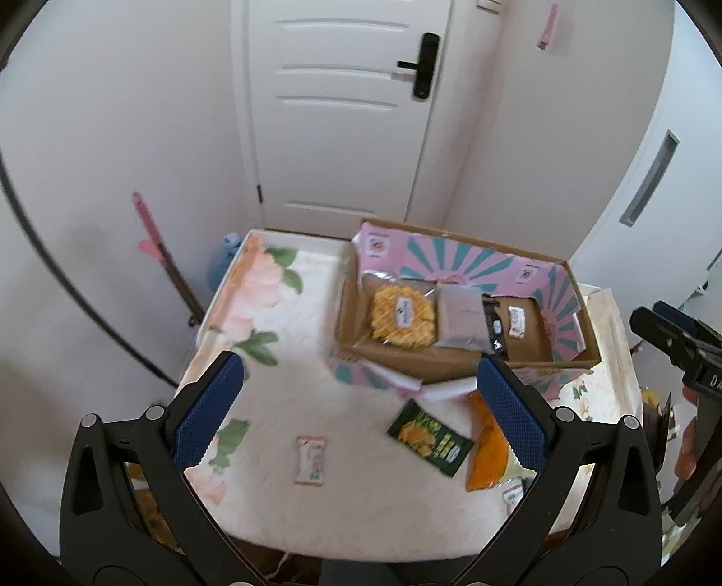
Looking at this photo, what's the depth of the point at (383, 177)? About 1185 millimeters.
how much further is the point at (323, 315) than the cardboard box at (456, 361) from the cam About 137 millimeters.
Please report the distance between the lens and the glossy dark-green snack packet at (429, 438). About 261 millimeters.
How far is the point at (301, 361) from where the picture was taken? About 319 millimeters.
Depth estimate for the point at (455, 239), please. About 335 millimeters.
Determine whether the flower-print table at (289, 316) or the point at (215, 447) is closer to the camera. The point at (215, 447).
